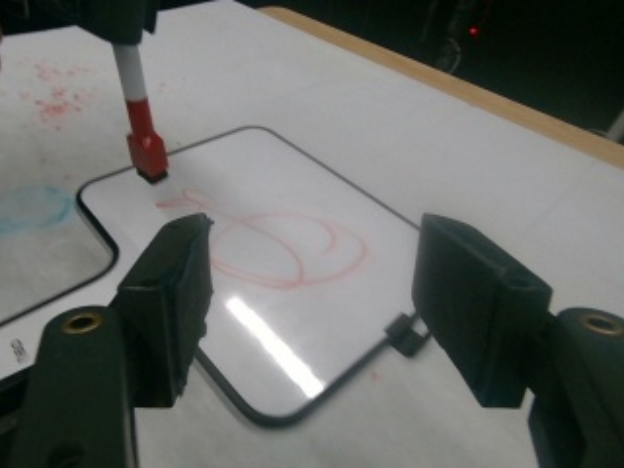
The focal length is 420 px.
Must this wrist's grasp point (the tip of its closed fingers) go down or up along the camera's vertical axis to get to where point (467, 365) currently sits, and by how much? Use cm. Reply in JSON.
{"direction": "down", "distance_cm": 1.8}

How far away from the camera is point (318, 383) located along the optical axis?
188 millimetres

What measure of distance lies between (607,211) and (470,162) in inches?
3.95

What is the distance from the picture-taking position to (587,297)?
0.256 meters

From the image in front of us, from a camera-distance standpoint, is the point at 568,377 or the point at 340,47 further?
the point at 340,47

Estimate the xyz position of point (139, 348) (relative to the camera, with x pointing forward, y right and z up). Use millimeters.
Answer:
(72, -30, -20)

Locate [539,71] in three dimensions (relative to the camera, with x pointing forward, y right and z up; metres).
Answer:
(1.591, 0.817, 0.589)

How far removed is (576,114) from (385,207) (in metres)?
1.570

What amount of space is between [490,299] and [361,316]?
14.1cm

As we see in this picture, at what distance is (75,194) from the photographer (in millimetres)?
263

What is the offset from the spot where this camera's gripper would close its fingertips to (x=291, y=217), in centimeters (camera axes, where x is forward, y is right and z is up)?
(15.4, -1.3, 1.9)

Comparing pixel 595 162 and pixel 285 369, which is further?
pixel 595 162

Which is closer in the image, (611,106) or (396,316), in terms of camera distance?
(396,316)

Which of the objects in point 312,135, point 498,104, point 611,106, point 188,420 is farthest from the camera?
point 611,106

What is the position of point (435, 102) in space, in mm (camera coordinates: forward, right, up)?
(428, 121, 130)

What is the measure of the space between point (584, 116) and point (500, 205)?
1497 mm

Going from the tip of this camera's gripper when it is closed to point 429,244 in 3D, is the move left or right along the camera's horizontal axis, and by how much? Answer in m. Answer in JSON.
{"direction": "right", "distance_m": 0.027}

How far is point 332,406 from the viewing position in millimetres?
185

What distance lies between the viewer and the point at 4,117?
0.317 metres

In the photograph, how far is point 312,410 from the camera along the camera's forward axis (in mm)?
182

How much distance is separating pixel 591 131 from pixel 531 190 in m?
1.457

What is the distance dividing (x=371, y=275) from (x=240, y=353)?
8.7 cm

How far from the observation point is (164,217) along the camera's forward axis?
0.253 metres

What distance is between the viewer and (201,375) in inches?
7.33

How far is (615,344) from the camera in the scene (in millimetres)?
67

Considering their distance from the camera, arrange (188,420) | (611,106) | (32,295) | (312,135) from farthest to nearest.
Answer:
(611,106) → (312,135) → (32,295) → (188,420)

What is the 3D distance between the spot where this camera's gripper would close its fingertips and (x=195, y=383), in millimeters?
105
